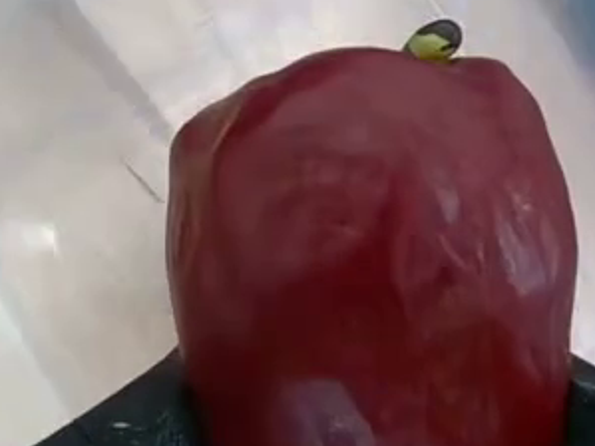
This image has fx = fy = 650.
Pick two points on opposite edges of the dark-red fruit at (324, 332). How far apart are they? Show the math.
Actual size ≈ 5.2 cm
Opposite edges: (178, 332), (570, 332)
Size in pixels = 570 − 178 = 392 px
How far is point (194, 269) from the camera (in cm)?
8.4
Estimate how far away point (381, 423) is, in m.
0.079
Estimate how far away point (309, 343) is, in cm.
7.8
